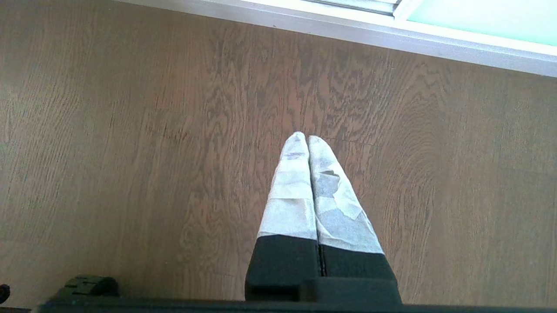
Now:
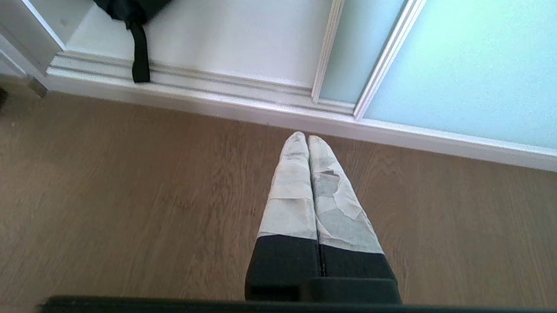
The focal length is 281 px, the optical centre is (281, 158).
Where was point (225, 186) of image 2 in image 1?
[222, 113]
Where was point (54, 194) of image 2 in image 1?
[23, 123]
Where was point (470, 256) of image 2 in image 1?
[506, 196]
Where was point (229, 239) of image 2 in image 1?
[231, 176]
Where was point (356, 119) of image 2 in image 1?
[397, 21]
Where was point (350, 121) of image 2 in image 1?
[388, 25]
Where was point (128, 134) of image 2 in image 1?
[95, 43]
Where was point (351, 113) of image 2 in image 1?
[391, 12]
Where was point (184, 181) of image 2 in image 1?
[173, 106]
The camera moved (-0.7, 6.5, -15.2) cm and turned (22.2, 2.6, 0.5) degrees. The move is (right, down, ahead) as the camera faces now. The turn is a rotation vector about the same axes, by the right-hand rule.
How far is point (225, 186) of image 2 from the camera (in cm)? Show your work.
Same point in image 1: (222, 113)
Lens distortion: small
Without the rotation = (222, 113) rotated by (-22.2, -2.6, -0.5) degrees = (208, 224)
Disparity in y = 224 - 186 = 38 px
Pixels from centre = 224 - 158 = 66 px
Depth = (focal length * move down - pixels from centre * move ahead) / disparity = (281 * 6.5 - 66 * (-15.2)) / 38 = (1826.5 - (-1003.2)) / 38 = 2829.7 / 38 = 74.5 cm
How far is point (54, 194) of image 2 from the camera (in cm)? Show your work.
Same point in image 1: (23, 123)
Lens distortion: small
Without the rotation = (23, 123) rotated by (-22.2, -2.6, -0.5) degrees = (-10, 237)
Disparity in x = -10 - 54 = -64 px
Pixels from centre = -10 - 281 = -291 px
Depth = (focal length * move right - pixels from centre * move ahead) / disparity = (281 * (-0.7) - (-291) * (-15.2)) / (-64) = (-196.7 - 4423.2) / (-64) = -4619.9 / (-64) = 72.2 cm
